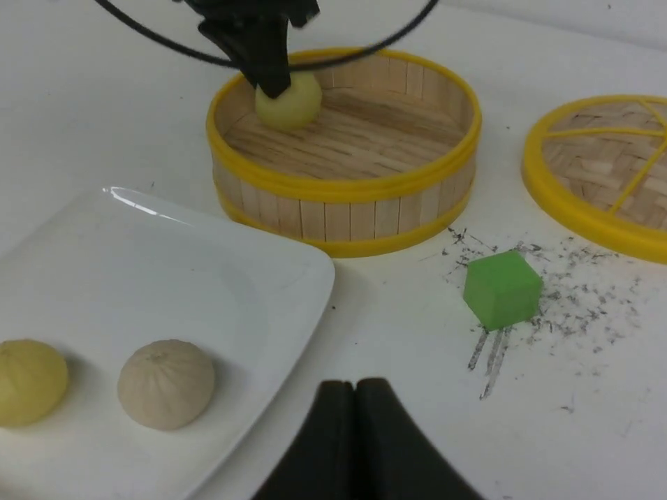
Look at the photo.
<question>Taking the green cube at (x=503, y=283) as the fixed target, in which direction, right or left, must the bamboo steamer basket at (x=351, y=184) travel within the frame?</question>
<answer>right</answer>
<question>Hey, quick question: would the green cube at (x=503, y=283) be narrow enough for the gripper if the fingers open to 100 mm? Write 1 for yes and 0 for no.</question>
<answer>1</answer>
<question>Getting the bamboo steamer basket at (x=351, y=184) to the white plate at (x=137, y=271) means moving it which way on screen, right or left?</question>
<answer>left</answer>
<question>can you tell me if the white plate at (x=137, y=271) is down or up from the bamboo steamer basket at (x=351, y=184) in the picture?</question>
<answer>down</answer>
